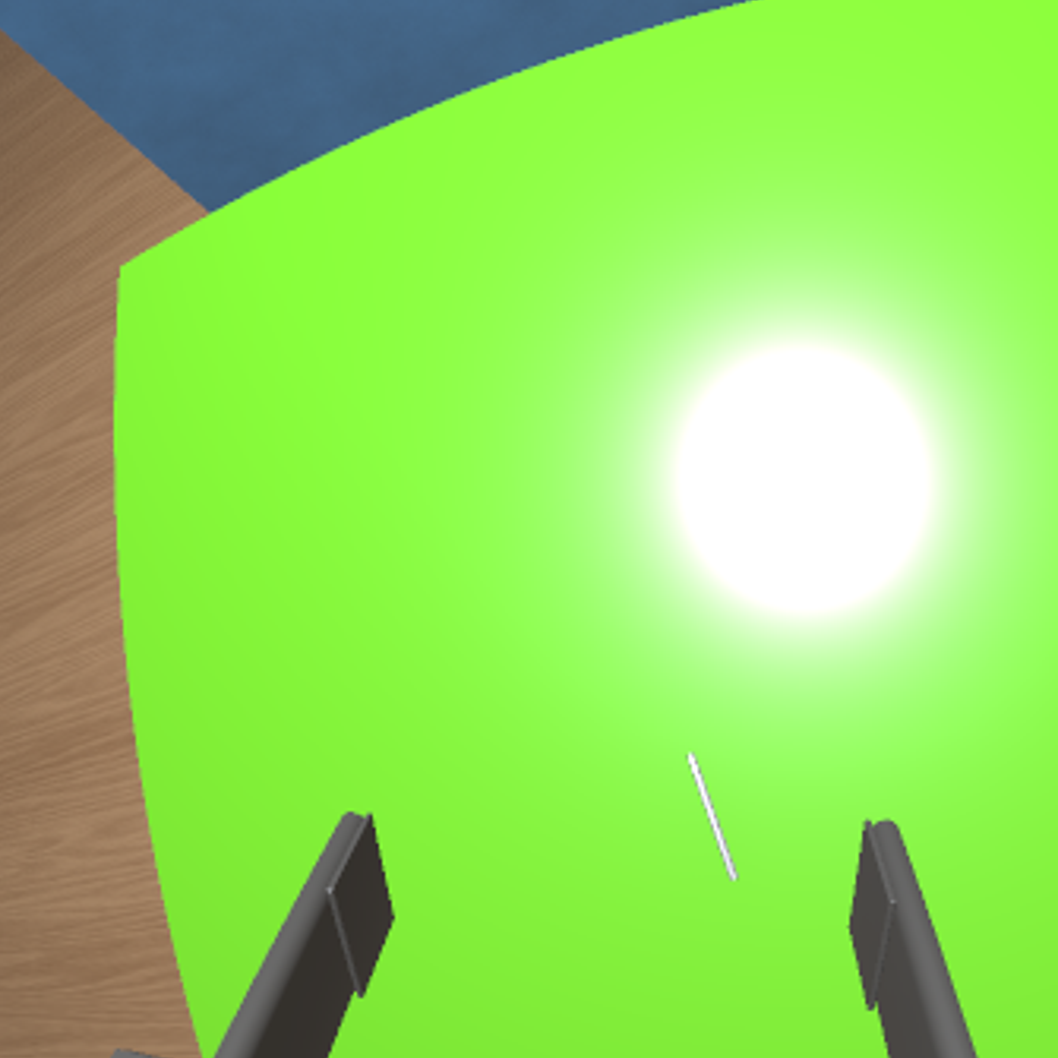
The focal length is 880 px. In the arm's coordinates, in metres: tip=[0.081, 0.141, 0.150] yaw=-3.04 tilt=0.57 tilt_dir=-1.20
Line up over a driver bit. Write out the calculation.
Driver bit: at (712, 816)
Spot straight below the gripper: (732, 813)
Offset right in the image ≈ -0.007 m
Offset up in the image ≈ -0.001 m
Image right, in the arm's axes = (cos(yaw), sin(yaw)) = (cos(-3.04), sin(-3.04)) = (-0.995, -0.101)
Image up, in the arm's axes = (-sin(yaw), cos(yaw)) = (0.101, -0.995)
Move = offset right × image right + offset up × image up = -0.007 × (-0.995, -0.101) + (-0.001) × (0.101, -0.995) = (0.007, 0.002) m
Goal = tip + move = (0.081, 0.141) + (0.007, 0.002) = (0.088, 0.143) m
Length of the move = √(0.007² + 0.002²) = 0.007 m
Lined up to begin with (within 0.02 m)? 0.007 < 0.02, so yes
